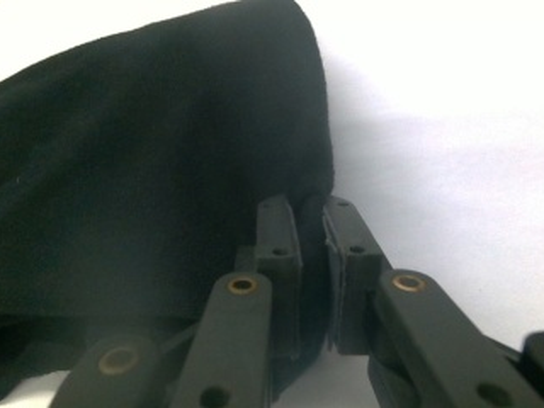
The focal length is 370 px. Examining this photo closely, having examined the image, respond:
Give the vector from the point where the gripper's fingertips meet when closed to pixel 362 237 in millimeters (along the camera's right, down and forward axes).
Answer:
(12, 1, -31)

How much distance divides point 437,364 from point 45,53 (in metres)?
0.333

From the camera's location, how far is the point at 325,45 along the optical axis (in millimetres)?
201

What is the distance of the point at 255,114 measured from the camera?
0.138 metres

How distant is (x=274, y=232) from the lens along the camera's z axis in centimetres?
8.5

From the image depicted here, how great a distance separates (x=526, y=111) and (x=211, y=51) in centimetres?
13.0

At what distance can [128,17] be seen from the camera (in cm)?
27.6

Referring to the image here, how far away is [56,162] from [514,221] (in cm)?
18.0

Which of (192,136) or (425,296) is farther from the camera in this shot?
(192,136)

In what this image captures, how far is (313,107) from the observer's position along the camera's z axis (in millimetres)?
134

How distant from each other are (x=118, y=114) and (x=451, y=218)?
14.0 centimetres

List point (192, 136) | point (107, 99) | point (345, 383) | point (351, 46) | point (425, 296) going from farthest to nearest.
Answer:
point (351, 46) > point (107, 99) > point (192, 136) > point (345, 383) > point (425, 296)

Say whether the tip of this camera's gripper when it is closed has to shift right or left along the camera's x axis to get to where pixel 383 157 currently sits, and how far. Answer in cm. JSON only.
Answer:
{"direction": "right", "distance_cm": 3.9}

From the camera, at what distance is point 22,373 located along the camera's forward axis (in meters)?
0.130

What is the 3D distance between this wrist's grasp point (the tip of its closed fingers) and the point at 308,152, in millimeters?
28

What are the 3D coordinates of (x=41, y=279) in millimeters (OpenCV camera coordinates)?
(-82, 27, 131)

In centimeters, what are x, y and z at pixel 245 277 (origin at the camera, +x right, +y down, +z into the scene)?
(-0.5, 1.4, 7.1)

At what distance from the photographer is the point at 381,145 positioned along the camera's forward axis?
159mm

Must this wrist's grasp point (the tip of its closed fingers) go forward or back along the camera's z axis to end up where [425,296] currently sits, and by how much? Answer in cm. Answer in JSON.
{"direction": "back", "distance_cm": 4.8}

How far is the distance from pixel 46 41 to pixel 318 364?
0.316 metres

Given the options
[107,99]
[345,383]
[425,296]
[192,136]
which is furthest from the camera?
[107,99]

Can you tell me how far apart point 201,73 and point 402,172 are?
9.1 cm

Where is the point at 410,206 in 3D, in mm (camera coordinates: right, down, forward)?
(54, 1, 144)

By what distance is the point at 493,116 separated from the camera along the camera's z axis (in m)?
0.151

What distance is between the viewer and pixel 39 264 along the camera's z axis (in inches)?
5.31

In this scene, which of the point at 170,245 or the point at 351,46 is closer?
the point at 170,245
